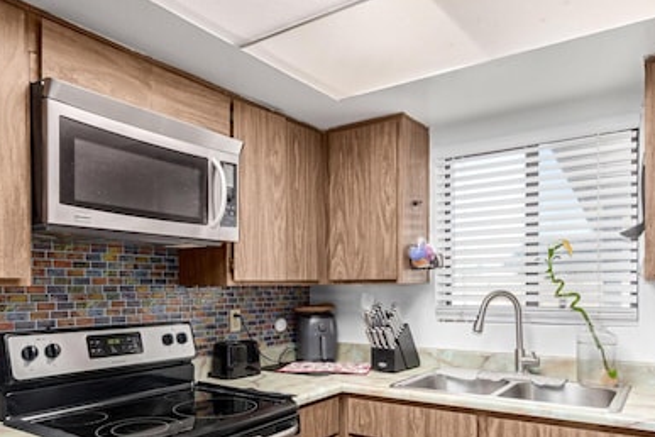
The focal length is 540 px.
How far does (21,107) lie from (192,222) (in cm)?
62

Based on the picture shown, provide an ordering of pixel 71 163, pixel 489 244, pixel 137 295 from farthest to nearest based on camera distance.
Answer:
pixel 489 244, pixel 137 295, pixel 71 163

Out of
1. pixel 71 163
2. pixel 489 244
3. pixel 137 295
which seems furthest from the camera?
pixel 489 244

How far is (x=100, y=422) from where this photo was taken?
5.51 ft

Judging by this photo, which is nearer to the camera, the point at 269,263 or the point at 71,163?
the point at 71,163

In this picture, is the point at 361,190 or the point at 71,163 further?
the point at 361,190

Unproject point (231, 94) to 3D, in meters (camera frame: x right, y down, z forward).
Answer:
(-0.40, -0.51, 2.29)

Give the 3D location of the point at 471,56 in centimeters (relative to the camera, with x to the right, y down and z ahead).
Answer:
(51, -57, 199)

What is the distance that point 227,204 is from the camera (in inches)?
81.7

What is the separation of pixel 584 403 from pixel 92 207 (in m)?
1.94

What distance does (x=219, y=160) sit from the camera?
205 centimetres

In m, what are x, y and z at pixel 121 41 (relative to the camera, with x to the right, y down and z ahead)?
(-0.67, -0.57, 1.83)

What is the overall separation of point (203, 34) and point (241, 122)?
1.86 feet

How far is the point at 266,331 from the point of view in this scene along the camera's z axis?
9.13ft

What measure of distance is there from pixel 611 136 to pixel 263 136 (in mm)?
1497

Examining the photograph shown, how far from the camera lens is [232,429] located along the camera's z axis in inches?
63.4

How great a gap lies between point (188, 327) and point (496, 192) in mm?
1554

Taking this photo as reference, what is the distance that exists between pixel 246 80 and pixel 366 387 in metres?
1.32

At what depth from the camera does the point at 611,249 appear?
7.58 ft

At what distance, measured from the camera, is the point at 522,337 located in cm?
235

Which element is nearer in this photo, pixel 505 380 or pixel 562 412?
pixel 562 412

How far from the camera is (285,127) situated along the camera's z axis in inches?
101

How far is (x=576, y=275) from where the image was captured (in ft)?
7.78
